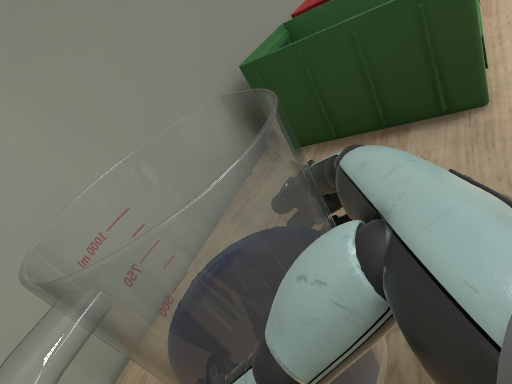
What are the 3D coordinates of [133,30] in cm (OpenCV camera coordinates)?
(-12.2, -16.0, 34.6)

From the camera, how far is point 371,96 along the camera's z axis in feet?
1.206

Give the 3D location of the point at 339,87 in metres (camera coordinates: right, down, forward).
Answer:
(0.090, -0.112, 0.374)

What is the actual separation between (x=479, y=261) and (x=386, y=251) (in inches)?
0.85

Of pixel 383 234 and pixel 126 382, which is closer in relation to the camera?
pixel 383 234

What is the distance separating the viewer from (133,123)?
1.093ft

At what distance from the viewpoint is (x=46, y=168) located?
26.6cm

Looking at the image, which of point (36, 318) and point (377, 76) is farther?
point (377, 76)

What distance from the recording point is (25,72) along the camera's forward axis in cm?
26.2

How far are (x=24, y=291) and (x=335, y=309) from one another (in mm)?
245

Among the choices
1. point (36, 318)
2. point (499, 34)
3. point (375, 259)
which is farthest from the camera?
point (499, 34)

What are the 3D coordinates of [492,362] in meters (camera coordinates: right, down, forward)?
(0.036, 0.026, 0.053)

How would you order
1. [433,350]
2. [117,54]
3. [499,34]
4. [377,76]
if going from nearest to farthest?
[433,350], [117,54], [377,76], [499,34]

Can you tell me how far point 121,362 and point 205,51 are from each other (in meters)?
0.348

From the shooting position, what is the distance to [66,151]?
0.279 m

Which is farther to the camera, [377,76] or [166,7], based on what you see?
[166,7]

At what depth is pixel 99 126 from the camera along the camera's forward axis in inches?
12.00

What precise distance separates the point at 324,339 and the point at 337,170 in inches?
2.41

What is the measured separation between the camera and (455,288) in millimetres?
60

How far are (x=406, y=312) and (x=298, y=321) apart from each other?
0.031 metres

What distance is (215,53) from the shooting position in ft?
1.458

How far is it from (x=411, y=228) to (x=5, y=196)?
0.266 metres

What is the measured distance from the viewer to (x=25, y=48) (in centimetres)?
26.4
